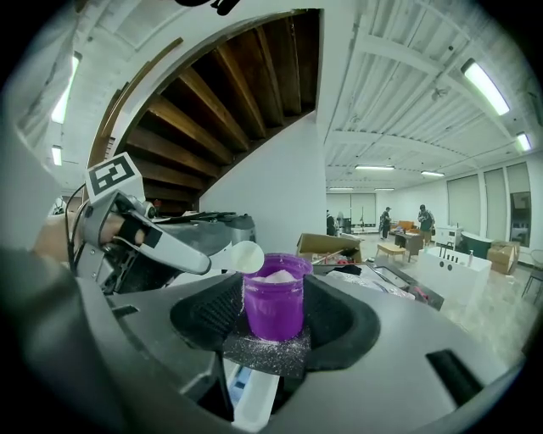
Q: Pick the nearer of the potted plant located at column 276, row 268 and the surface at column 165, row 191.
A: I can't tell, because I don't see any potted plant.
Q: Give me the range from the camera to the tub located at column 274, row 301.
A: It's about 0.20 m away.
